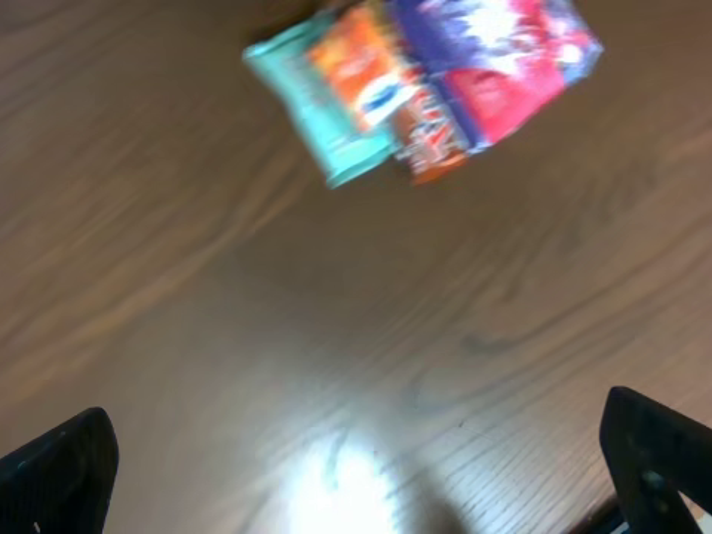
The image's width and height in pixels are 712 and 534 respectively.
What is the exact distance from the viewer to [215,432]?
0.407 metres

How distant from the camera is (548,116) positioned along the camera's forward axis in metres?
0.422

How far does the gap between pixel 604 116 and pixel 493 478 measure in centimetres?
33.3

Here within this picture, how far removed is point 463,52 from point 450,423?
0.997ft

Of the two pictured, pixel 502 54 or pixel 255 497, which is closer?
pixel 502 54

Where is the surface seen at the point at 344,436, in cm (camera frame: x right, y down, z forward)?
(-1.0, 14.6, 41.4)

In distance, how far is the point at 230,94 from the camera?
0.407 metres

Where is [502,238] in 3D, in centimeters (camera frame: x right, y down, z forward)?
(12.7, -2.5, 42.1)

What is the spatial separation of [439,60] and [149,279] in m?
0.294

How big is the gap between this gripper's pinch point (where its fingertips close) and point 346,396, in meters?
0.329

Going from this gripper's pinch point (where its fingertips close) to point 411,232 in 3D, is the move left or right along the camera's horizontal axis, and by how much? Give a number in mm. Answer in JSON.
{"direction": "right", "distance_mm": 50}

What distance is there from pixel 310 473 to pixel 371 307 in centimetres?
15.2

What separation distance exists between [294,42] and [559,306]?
315mm

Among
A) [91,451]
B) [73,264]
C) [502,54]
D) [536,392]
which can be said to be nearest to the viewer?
[91,451]

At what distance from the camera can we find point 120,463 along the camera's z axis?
402 mm

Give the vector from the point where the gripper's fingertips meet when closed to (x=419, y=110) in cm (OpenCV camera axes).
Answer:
(5.1, -15.7, 28.2)

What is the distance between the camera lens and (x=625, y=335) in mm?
430

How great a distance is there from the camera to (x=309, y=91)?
1.243ft

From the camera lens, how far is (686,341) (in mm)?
434

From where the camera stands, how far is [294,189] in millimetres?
412

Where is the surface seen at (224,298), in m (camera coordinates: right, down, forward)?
(-0.112, 0.027, 0.408)

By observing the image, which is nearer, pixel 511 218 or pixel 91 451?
pixel 91 451

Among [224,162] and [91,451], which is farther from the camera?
[224,162]

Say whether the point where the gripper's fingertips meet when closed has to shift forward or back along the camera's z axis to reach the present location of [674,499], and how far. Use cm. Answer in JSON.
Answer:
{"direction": "back", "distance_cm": 2.3}

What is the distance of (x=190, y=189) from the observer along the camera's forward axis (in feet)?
1.328

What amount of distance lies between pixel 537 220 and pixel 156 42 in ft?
1.185

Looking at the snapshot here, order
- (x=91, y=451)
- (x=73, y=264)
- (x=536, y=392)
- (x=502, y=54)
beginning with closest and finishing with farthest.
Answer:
(x=91, y=451) < (x=502, y=54) < (x=73, y=264) < (x=536, y=392)
